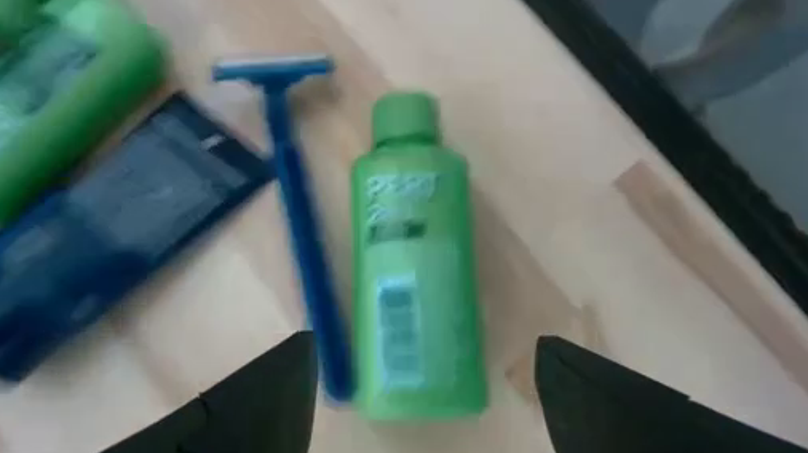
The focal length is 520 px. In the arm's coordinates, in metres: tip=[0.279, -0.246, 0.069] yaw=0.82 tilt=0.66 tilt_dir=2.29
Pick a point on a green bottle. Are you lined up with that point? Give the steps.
Green bottle: pixel (417, 329)
Going straight down, the gripper lands at: (412, 369)
Offset right in the picture: about 0.002 m
Offset up in the picture: about 0.011 m
Picture right, in the arm's axes = (cos(yaw), sin(yaw)) = (cos(0.82), sin(0.82)) = (0.682, 0.731)
Picture up, in the arm's axes = (-sin(yaw), cos(yaw)) = (-0.731, 0.682)
Move = offset right * picture right + offset up * picture up = 0.002 * (0.682, 0.731) + 0.011 * (-0.731, 0.682) = (-0.007, 0.009) m
Target = tip + move = (0.279, -0.246) + (-0.007, 0.009) = (0.272, -0.237) m
Distance to move = sqrt((-0.007)^2 + 0.009^2) = 0.011 m
Lined up (within 0.02 m)? 0.011 < 0.02, so yes
